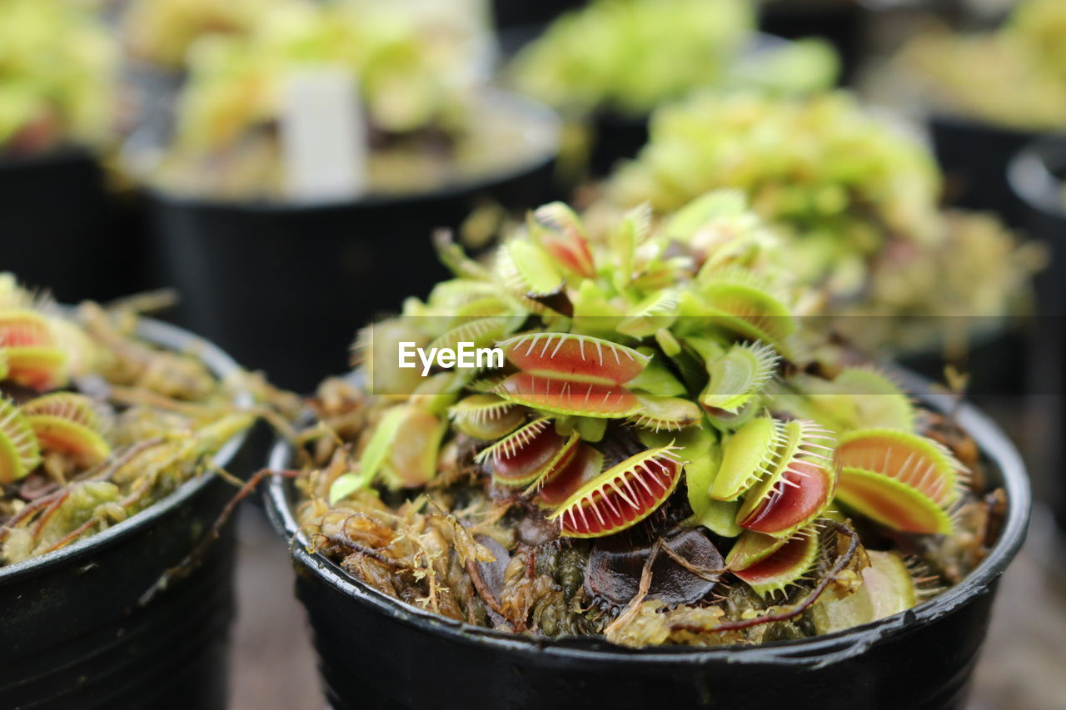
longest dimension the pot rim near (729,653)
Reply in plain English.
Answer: around 97mm
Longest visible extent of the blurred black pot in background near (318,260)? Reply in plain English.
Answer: Looks like 92mm.
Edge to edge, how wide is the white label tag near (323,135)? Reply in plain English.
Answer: Looks like 20mm.
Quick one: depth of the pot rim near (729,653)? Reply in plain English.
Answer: 198mm, roughly.
